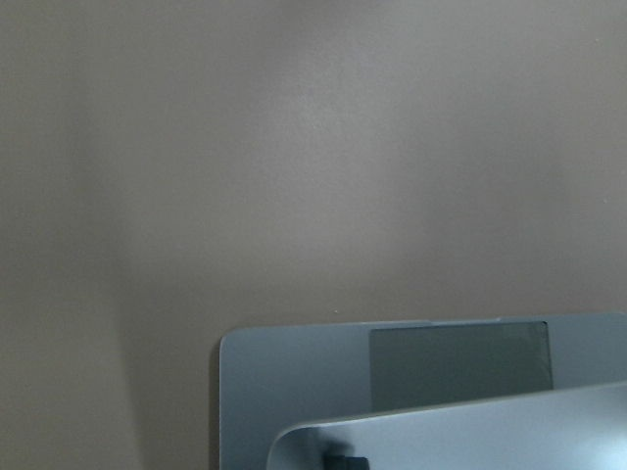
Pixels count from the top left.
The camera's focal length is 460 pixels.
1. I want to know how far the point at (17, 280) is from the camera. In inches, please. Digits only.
8.4
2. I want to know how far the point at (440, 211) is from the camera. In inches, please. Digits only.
12.0
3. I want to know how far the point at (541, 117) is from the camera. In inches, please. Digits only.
13.8
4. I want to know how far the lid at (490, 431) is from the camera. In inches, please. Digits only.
9.2
